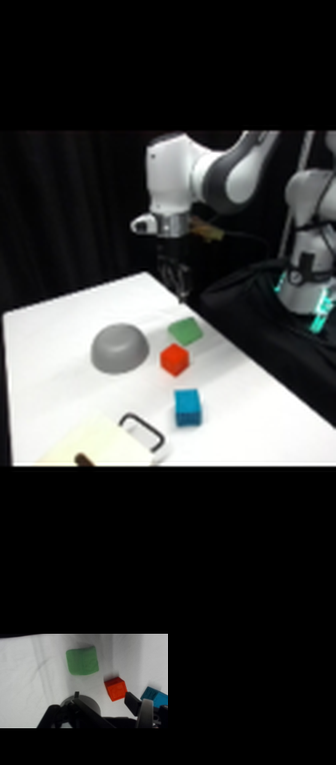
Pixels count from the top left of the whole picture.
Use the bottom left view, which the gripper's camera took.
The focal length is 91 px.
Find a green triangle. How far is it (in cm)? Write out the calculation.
Location: (82, 660)
Edge pixels: (67, 663), (96, 659)
Apparent span = √((96 - 67)² + (663 - 659)²) = 29 px
True span ≈ 9.5 cm
Depth = focal length × true span / apparent span = 91 × 9.5 / 29 = 29.8 cm
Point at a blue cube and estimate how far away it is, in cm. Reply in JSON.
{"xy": [154, 696], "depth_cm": 29.7}
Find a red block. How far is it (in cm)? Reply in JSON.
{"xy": [115, 688], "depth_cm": 28.5}
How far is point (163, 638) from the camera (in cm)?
29.6
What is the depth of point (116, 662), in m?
0.31
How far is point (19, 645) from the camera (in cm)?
29.4
